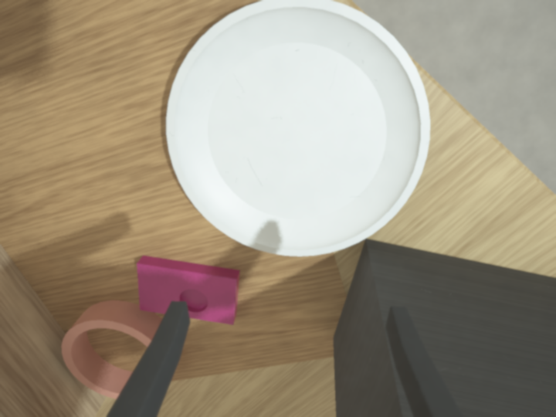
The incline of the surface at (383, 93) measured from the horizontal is 24°.
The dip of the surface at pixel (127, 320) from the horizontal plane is 89°.
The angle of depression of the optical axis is 64°.
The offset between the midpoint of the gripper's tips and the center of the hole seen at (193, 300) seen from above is 4.9 inches.
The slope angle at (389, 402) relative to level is 90°.
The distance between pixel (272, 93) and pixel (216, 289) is 5.9 inches.
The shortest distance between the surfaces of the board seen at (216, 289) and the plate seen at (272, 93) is 1.4 inches.
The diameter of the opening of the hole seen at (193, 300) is 0.9 inches.
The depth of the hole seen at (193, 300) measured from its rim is 0.2 inches.
